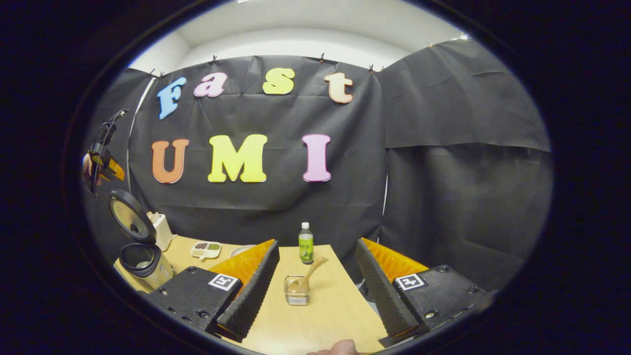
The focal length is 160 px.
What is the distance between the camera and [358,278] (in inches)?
41.22

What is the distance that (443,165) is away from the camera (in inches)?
23.53

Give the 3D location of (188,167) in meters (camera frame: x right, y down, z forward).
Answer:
(-0.762, -0.085, 0.702)

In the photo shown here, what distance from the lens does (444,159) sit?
592 millimetres

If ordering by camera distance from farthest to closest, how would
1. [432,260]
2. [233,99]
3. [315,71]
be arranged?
[315,71] > [233,99] > [432,260]

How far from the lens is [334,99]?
93.4cm

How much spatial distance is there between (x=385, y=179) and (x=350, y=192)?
0.885ft

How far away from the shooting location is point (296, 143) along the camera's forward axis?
2.981 ft

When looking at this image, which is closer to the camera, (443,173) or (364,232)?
(443,173)

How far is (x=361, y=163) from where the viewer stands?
0.978m

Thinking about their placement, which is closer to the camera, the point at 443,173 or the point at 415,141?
the point at 443,173

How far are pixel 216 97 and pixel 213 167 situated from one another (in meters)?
0.509

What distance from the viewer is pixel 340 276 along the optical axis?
520 mm

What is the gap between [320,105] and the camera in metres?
0.916

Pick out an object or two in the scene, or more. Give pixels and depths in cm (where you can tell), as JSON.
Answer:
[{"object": "wooden spoon", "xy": [315, 266], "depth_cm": 41.8}, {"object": "cooker", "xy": [142, 258]}, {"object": "wooden table", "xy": [330, 311]}, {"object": "small clear container", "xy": [297, 298]}, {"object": "bottle", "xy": [306, 248], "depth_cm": 61.7}]

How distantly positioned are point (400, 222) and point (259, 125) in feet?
3.555

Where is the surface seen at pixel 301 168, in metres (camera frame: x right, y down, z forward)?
(-0.087, -0.080, 0.914)

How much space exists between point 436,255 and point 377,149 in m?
0.841
